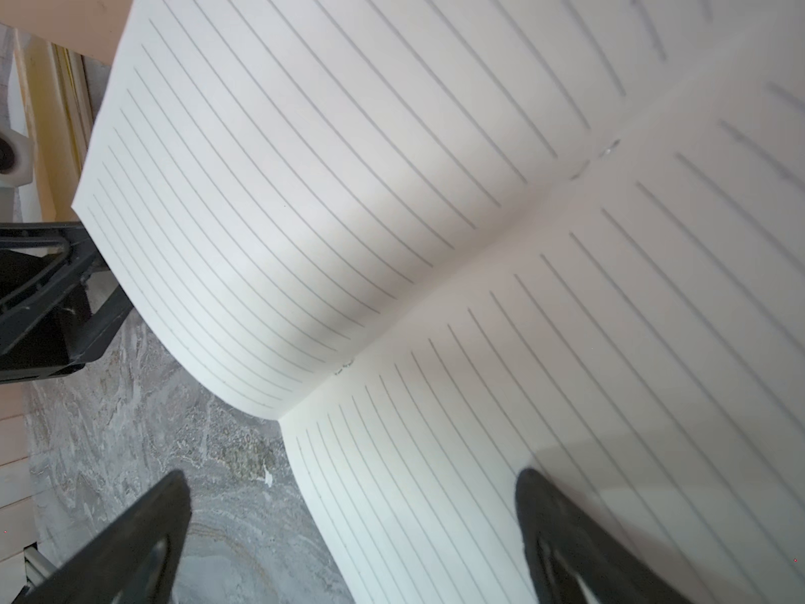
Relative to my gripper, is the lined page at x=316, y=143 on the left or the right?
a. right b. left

b

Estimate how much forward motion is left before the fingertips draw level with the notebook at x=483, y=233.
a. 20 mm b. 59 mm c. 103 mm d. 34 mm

d

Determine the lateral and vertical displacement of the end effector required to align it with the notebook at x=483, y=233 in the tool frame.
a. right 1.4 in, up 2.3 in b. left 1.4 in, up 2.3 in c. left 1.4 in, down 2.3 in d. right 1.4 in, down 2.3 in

a

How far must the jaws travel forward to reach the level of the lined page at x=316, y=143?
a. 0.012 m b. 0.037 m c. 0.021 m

b

